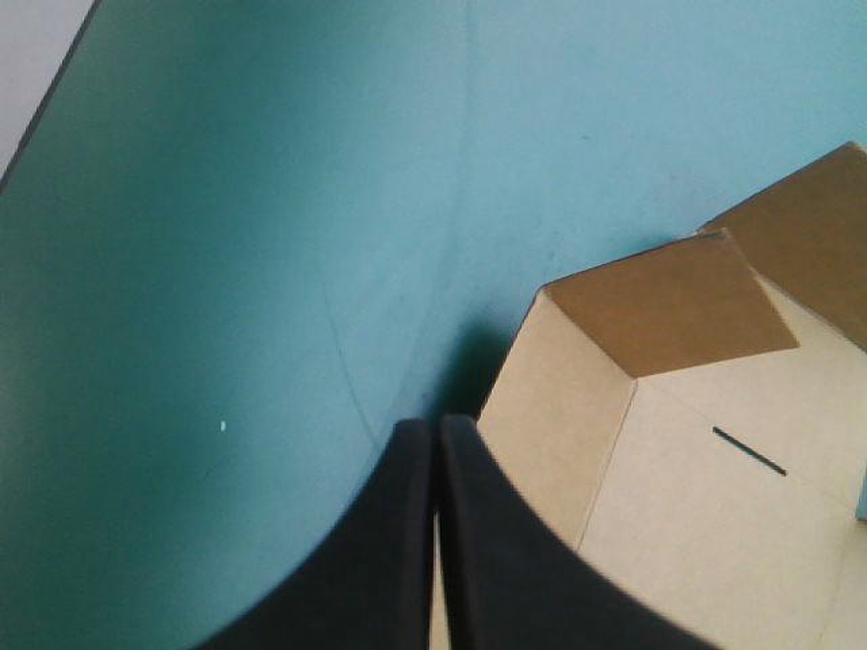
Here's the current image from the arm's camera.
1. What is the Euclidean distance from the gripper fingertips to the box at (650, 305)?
22.8cm
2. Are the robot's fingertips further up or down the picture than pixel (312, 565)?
up
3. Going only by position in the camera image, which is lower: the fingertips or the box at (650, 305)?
the fingertips
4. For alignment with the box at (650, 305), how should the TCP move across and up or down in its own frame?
10.6cm to the right and 4.8cm down
